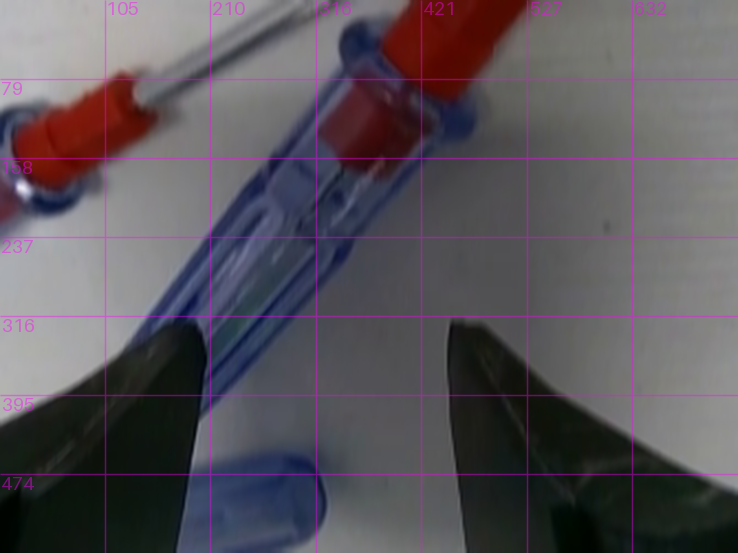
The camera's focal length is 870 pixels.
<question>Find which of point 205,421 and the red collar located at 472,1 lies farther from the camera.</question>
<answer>Point 205,421</answer>
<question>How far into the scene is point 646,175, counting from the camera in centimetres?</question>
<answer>~13.8 cm</answer>
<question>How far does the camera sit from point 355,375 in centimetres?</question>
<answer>~17.1 cm</answer>
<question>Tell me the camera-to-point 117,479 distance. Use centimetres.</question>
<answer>~10.1 cm</answer>
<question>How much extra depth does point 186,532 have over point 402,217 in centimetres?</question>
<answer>~3.1 cm</answer>
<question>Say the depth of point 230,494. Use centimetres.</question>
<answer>~18.0 cm</answer>
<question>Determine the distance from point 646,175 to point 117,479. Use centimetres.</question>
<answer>~9.1 cm</answer>
